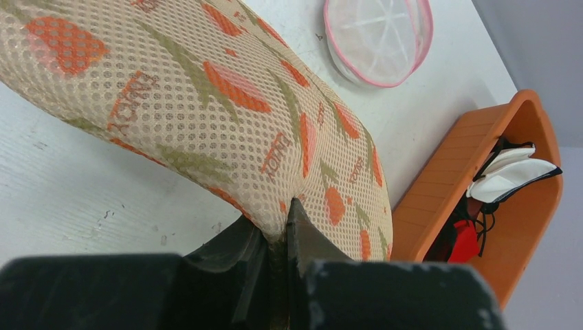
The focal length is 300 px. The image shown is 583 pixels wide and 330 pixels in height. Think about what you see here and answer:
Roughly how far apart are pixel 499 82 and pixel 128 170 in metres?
0.691

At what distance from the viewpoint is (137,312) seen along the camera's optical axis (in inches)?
1.17

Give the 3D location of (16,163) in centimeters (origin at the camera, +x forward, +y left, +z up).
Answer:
(25.5, 23.7, 0.4)

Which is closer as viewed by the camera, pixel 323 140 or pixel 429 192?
pixel 323 140

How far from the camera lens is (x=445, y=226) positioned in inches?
17.94

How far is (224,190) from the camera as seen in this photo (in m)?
0.103

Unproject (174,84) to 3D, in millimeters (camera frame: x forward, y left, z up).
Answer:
(99, 39, 28)

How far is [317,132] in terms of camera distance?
16.0 centimetres

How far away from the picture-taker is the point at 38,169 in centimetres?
26.2

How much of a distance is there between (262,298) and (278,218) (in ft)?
0.102

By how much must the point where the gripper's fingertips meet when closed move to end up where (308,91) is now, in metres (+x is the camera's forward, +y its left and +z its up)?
(0.016, -0.015, 0.060)

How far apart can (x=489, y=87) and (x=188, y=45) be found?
2.155 feet

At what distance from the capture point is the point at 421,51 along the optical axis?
0.412 m

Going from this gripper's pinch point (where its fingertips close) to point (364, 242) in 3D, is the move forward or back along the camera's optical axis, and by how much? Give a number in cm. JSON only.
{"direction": "forward", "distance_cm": 4.5}

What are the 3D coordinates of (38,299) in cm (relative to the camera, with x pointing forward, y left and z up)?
(3.1, 2.6, -1.4)

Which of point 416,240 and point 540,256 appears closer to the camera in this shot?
point 416,240

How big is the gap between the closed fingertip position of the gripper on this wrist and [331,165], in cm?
4.5

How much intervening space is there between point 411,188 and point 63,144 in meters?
0.474

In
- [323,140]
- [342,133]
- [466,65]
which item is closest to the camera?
[323,140]

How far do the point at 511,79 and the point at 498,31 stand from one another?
0.113m

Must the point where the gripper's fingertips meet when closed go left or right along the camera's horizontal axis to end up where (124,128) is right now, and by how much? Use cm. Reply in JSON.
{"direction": "left", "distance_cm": 4.7}

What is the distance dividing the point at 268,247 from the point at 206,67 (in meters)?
0.070

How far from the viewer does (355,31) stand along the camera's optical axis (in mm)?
356

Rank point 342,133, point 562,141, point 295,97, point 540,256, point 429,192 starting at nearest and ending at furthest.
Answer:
point 295,97, point 342,133, point 429,192, point 540,256, point 562,141

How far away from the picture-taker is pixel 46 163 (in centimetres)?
26.4

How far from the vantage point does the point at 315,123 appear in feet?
0.520

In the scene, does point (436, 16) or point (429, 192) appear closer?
point (429, 192)
